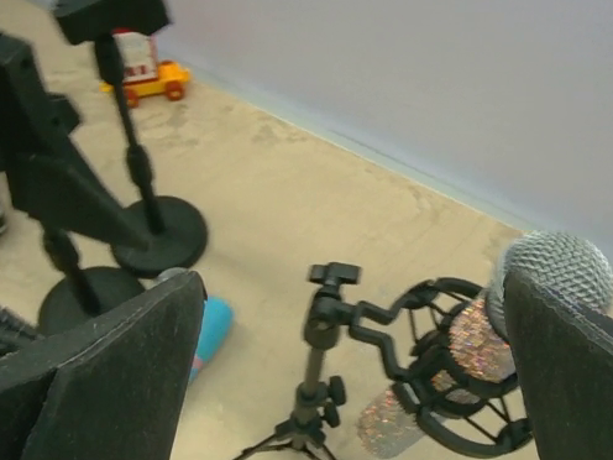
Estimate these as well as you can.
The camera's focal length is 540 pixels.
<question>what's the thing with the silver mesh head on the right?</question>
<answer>It's a microphone.</answer>
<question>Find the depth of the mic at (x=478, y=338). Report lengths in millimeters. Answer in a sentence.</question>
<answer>The distance from the camera to the mic at (x=478, y=338) comes out to 242 mm.</answer>
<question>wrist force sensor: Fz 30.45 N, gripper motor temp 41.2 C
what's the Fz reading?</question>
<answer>Fz is 30.45 N.</answer>
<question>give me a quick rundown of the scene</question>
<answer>A microphone with a glittery body sits in a black ring-shaped holder on a small tripod, on a beige surface next to a pale wall. To the left are black stands with round bases and a blue and pink object lying down. A small toy with wheels is in the back, and dark gripper fingers come in from the bottom corners.</answer>
